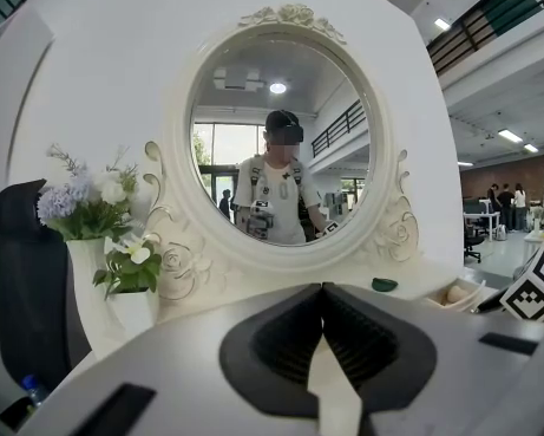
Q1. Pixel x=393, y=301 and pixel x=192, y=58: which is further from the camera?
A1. Pixel x=192, y=58.

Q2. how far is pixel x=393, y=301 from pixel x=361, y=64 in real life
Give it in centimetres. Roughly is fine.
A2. Around 58cm.

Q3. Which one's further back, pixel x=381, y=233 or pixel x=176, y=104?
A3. Pixel x=381, y=233.

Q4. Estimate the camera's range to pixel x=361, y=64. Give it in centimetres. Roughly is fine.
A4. Around 35cm.

